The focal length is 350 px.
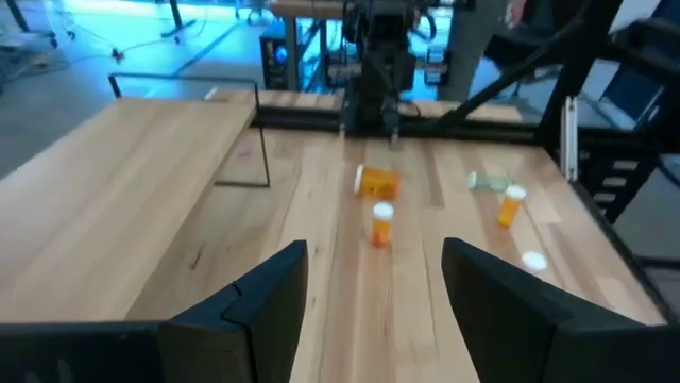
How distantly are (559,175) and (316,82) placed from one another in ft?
7.269

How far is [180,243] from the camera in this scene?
29.1 centimetres

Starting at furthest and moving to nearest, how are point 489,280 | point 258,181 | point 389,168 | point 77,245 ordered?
point 389,168 > point 258,181 > point 77,245 > point 489,280

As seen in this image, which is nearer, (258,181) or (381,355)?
(381,355)

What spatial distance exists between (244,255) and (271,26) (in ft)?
8.883

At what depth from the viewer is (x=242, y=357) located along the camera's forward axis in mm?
56

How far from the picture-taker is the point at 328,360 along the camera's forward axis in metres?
0.356

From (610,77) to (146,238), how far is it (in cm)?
434.8

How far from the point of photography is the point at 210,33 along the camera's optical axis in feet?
12.831

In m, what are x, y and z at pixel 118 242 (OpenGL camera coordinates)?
(-0.183, -0.038, -0.277)

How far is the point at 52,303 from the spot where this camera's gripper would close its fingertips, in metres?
0.247

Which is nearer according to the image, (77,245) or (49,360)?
(49,360)

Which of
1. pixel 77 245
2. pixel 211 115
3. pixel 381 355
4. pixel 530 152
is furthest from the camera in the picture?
pixel 530 152

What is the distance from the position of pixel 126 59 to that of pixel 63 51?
659 millimetres

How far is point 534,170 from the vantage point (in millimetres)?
643

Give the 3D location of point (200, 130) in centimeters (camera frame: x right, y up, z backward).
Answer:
(-17.5, 7.9, -41.8)

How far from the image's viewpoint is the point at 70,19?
3.791 metres

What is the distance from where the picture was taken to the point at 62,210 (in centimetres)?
30.2

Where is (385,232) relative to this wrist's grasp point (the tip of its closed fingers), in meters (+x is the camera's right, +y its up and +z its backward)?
(0.046, -0.032, -0.356)

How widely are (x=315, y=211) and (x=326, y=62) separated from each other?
22.0 cm

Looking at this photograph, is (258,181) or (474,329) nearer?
(474,329)

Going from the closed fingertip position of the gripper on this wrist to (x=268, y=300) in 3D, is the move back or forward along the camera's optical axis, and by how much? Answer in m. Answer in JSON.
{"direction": "back", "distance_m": 0.043}

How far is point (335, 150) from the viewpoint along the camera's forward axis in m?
0.670

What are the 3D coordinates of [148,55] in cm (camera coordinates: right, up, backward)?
(-190.0, 135.0, -331.6)

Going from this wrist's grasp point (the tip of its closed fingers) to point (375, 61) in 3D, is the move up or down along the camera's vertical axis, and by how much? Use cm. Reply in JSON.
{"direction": "up", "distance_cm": 20.2}

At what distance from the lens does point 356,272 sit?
443 millimetres

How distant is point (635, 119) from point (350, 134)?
122.59 inches
